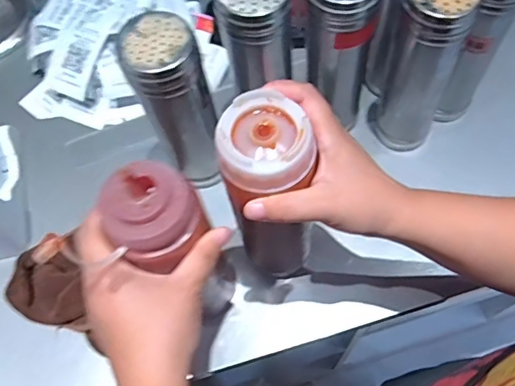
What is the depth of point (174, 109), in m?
0.43
